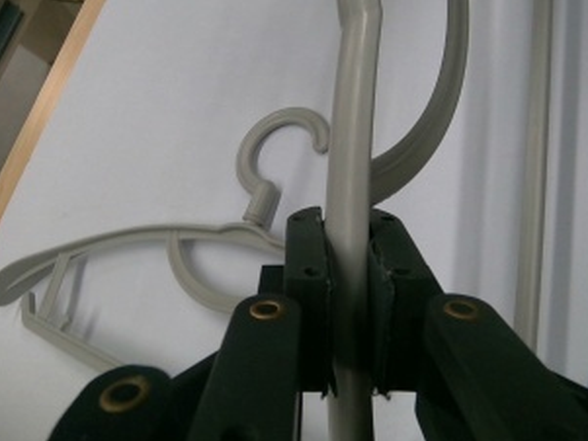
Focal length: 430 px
camera depth of the spot at [506, 159]:
20 cm.
the spot at [268, 356] vs the spot at [61, 365] farther:
The spot at [61, 365].
the spot at [446, 205] depth (from camera):
21 cm.
far object the spot at [491, 350] vs the spot at [55, 281]:
The spot at [55, 281].
sensor-to-spot at [520, 45] distance:
22 cm.
3D dist the spot at [268, 356] to the spot at [61, 365]:
29 cm.
